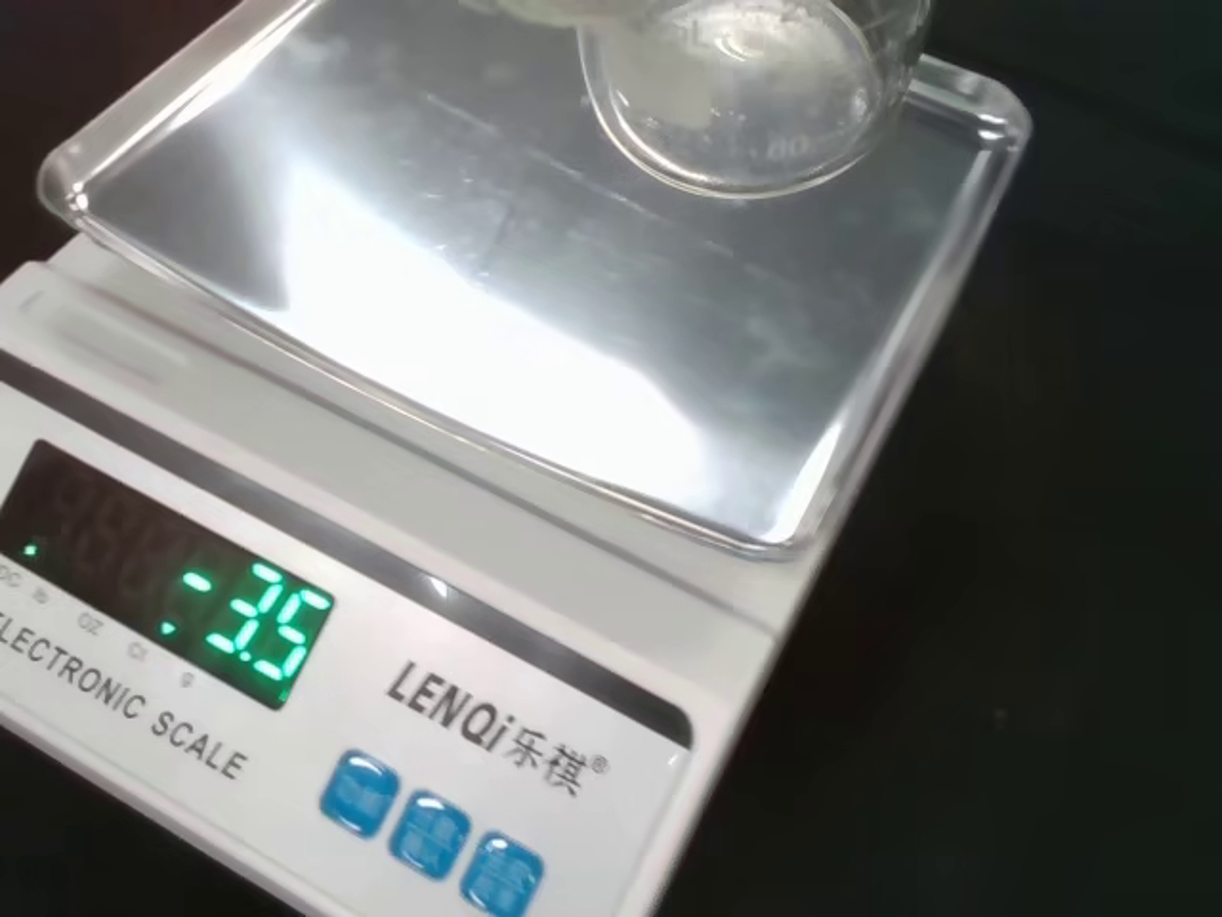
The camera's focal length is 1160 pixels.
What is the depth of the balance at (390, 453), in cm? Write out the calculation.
True span ≈ 19.9 cm
Opposite edges: (198, 844), (579, 70)
Apparent span = √((579 − 198)² + (844 − 70)²) = 863 px
Depth = focal length × true span ÷ apparent span = 1160 × 19.9 ÷ 863 = 26.7 cm
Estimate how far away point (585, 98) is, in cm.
29.0
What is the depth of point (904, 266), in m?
0.27
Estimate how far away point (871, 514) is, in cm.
31.5
